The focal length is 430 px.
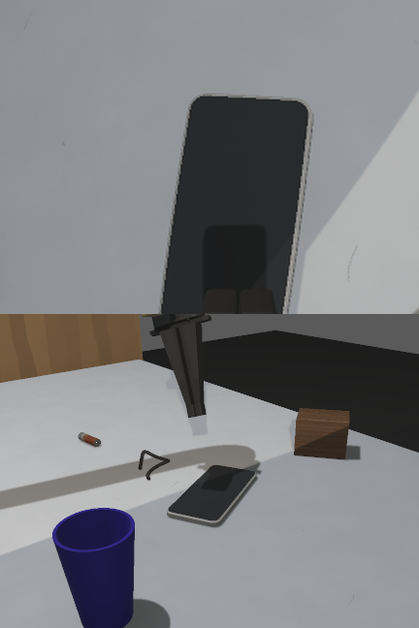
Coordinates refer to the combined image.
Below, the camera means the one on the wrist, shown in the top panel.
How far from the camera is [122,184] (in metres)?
0.27

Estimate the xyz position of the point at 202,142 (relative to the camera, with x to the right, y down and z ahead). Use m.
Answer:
(-0.004, -0.008, 0.246)

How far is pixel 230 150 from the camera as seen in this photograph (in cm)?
24.0

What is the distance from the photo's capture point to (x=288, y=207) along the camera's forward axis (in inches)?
8.77

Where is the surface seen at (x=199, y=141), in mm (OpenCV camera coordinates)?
(-6, -9, 247)

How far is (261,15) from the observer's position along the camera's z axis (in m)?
0.26

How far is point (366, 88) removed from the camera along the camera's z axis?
22.8cm

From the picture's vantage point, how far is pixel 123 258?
0.26 m

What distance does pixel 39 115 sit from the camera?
0.997ft

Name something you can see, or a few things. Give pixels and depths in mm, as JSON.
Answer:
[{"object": "phone", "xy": [234, 206], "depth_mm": 233}]

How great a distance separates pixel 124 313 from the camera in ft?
0.83
